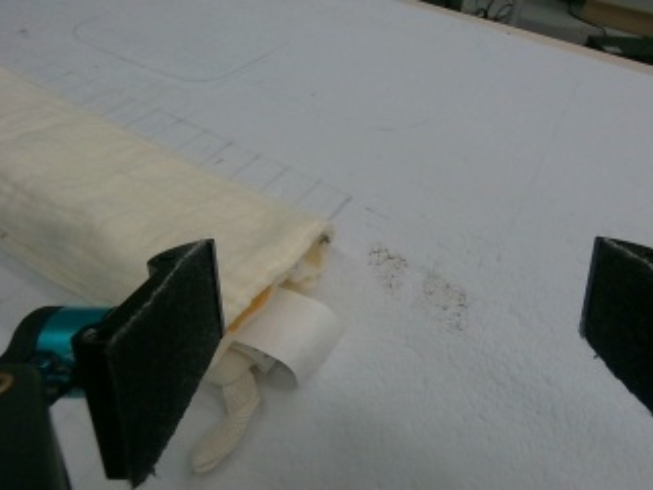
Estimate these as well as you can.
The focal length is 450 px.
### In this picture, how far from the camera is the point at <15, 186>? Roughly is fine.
18 centimetres

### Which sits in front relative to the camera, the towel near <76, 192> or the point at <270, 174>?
the towel near <76, 192>

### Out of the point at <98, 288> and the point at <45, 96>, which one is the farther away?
the point at <45, 96>

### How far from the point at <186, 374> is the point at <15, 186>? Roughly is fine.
15 centimetres

